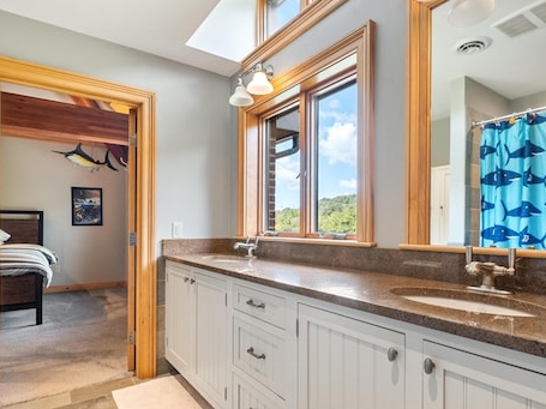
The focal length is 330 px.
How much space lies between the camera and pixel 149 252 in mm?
2532

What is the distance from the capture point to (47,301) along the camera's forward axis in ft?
15.8

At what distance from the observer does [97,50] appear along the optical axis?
8.11 ft

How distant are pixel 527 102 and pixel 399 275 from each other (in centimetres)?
85

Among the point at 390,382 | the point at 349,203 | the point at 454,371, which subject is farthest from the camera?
the point at 349,203

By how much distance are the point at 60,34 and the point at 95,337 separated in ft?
8.51

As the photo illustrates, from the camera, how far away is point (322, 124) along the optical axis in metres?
2.33

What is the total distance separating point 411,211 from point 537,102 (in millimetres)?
605

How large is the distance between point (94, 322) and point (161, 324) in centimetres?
174

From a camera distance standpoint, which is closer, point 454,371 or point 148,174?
point 454,371

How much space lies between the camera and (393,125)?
1601 mm

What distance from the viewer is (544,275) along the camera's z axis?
1.05 m

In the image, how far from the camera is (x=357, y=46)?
70.4 inches

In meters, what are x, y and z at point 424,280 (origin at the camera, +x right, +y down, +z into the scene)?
(0.66, 0.33, 1.39)

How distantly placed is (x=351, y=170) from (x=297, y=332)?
1.12 m

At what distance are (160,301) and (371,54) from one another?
2.19 metres

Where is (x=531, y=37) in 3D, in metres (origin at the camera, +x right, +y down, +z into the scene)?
(0.96, -0.62, 1.22)

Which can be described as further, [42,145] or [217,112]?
[42,145]

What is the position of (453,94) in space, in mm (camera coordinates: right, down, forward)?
(795, -482, 1449)

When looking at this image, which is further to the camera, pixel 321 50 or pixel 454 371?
pixel 321 50

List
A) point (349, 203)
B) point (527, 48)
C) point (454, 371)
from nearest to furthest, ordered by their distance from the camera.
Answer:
1. point (454, 371)
2. point (527, 48)
3. point (349, 203)

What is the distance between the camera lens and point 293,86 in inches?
90.6

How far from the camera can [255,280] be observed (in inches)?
57.7
